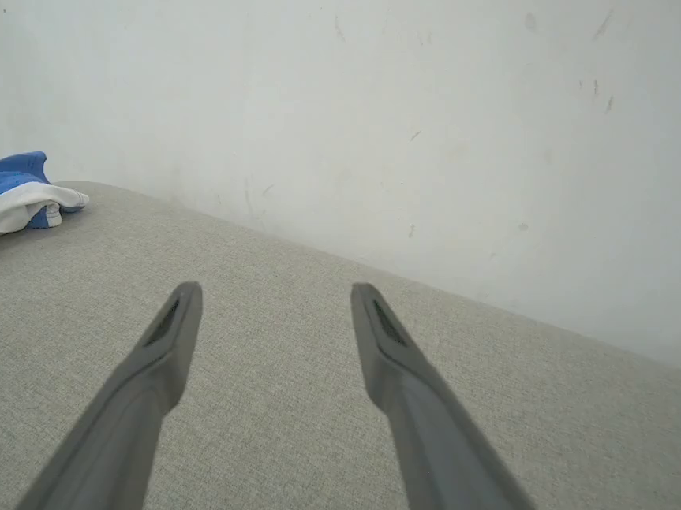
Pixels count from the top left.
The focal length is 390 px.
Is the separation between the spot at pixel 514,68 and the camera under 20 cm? No
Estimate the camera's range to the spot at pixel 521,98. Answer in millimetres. 437 mm
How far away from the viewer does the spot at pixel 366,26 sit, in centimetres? 44.7 cm
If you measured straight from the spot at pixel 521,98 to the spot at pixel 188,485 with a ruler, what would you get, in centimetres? 46.2 cm
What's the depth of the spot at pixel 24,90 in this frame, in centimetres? 66.7 cm
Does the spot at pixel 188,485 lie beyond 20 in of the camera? No
